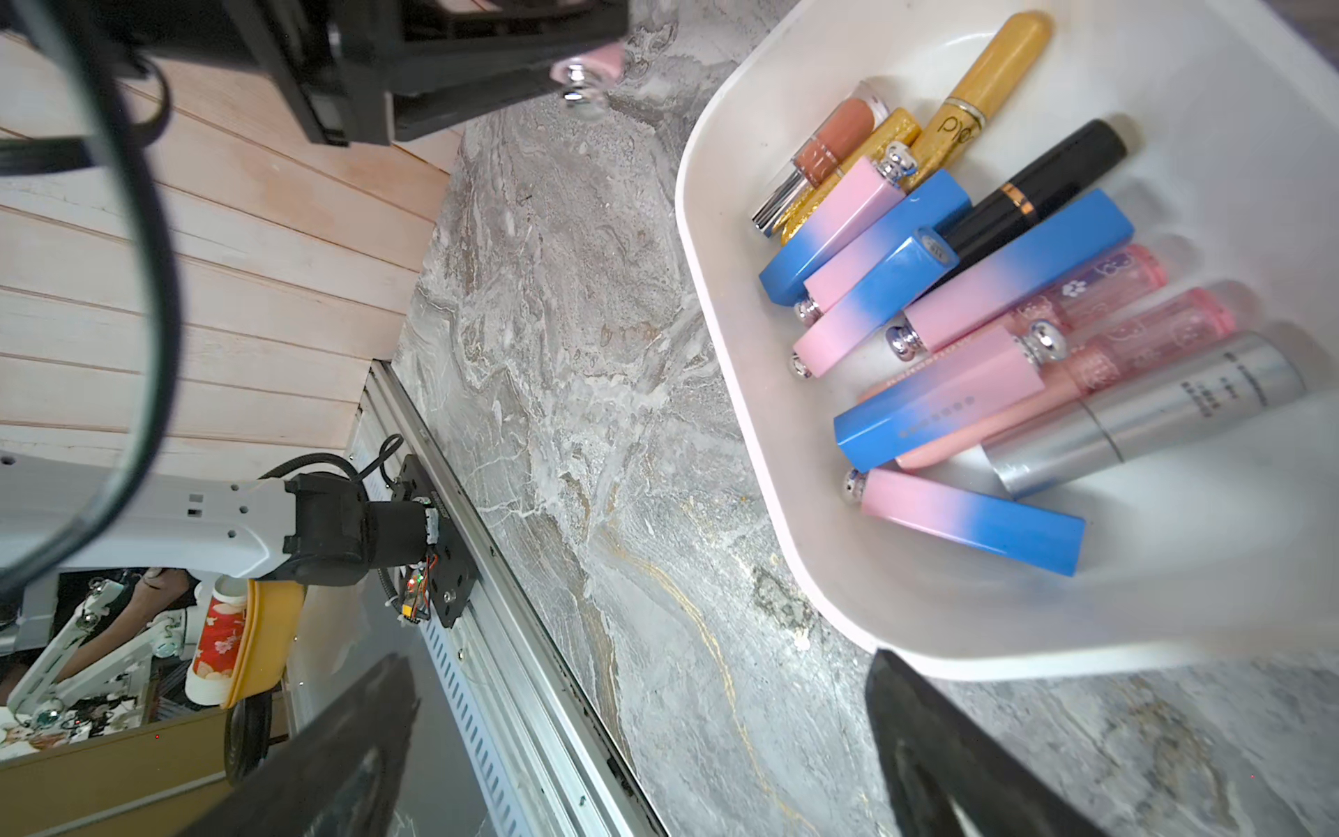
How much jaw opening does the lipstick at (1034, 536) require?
19 millimetres.
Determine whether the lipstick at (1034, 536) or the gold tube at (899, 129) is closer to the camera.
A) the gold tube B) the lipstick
B)
